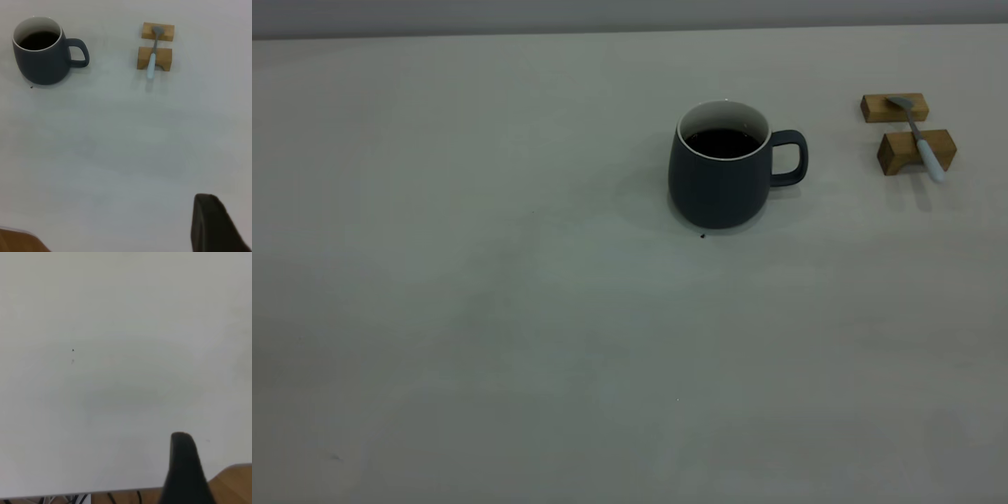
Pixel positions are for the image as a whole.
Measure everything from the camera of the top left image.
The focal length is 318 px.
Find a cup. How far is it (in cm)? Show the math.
Pixel: (44, 57)
Edges: (17, 64), (65, 37)
Apparent size = sqrt((65 - 17)**2 + (64 - 37)**2) = 55 px
True size ~ 9.5 cm
Distance from the camera = focal length * true size / apparent size = 318 * 9.5 / 55 = 54.9 cm
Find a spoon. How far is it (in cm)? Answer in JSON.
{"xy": [153, 57], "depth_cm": 54.7}
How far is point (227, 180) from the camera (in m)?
0.48
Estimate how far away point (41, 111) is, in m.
0.54
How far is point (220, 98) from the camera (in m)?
0.55
